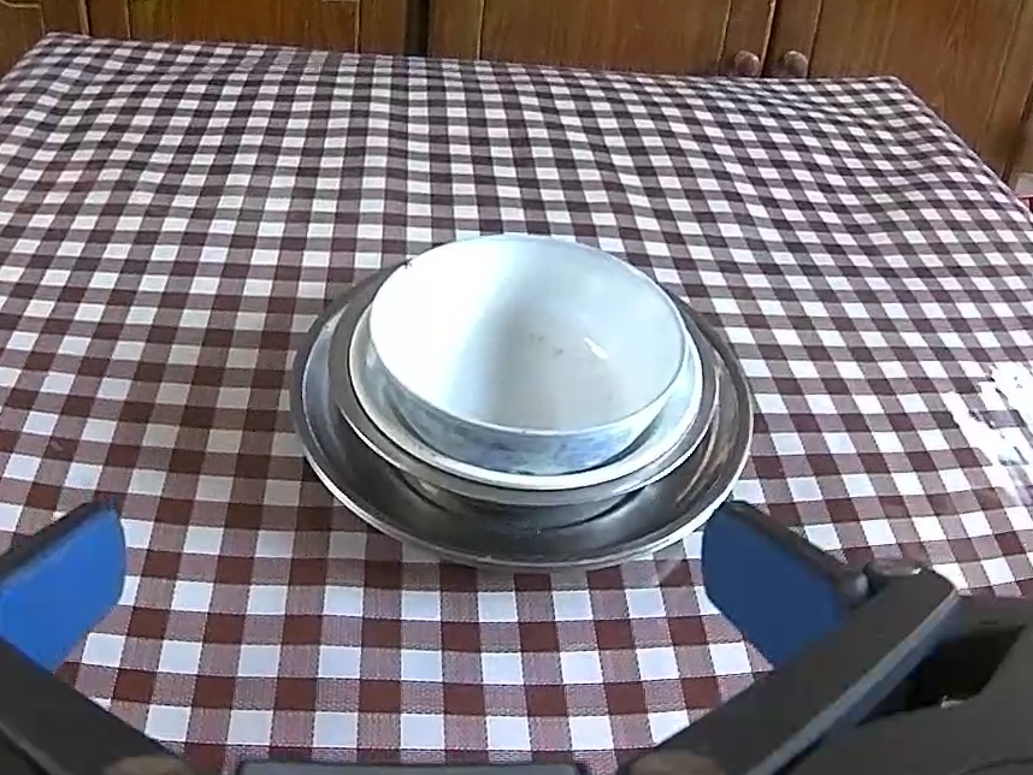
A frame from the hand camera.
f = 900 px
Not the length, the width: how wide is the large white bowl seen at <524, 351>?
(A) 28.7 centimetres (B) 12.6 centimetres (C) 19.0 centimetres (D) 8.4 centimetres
(B)

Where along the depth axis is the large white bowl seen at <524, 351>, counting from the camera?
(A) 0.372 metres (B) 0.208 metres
(A)

